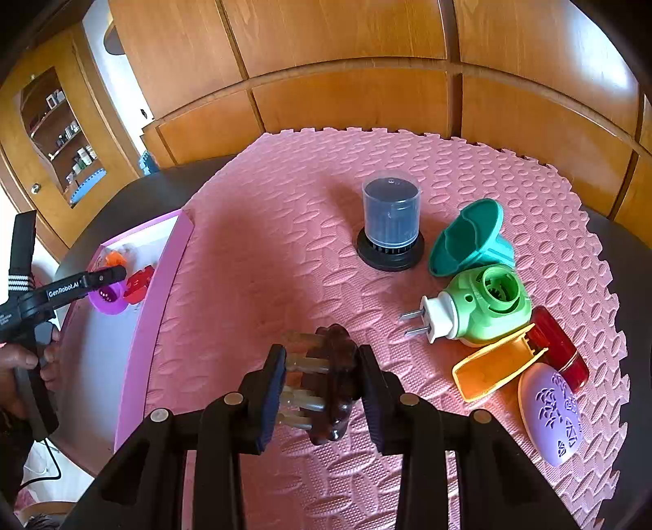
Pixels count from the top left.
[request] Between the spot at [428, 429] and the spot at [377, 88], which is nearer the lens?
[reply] the spot at [428, 429]
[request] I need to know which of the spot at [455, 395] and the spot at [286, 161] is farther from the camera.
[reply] the spot at [286, 161]
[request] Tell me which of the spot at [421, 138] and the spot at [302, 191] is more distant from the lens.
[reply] the spot at [421, 138]
